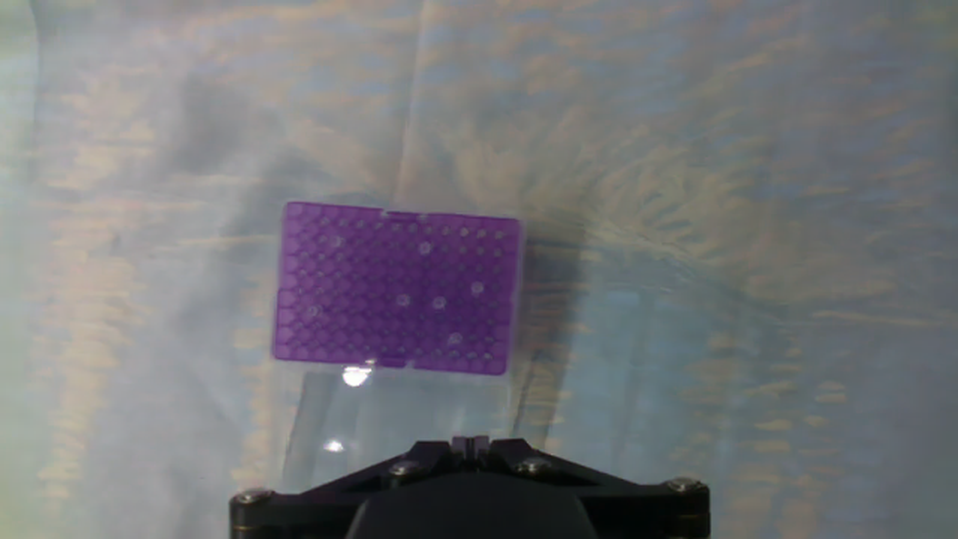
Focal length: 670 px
What's the range from the camera to the purple holder?
Answer:
Approx. 0.336 m.
How wide do my fingers need to spread to hold the purple holder?
Answer:
Approx. 0.076 m.
Tell me the actual length of the purple holder.
Answer:
Approx. 0.118 m.
